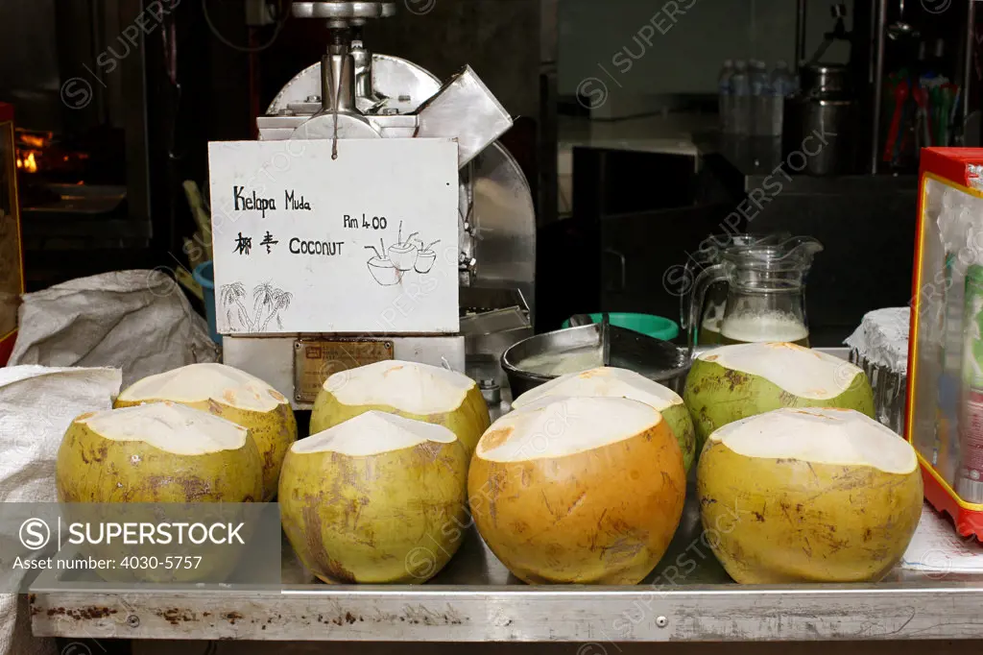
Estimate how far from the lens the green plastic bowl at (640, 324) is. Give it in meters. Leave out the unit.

2.25

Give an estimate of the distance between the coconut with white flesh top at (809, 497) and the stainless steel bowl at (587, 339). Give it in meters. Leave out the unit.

0.44

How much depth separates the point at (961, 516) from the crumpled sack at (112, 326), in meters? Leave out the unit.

0.53

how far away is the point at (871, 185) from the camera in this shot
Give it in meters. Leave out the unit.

2.92

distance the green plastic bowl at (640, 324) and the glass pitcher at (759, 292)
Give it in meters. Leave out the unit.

0.40

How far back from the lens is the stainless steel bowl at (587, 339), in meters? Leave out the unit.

1.83

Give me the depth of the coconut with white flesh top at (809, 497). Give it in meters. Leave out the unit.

1.46

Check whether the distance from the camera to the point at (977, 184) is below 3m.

Yes

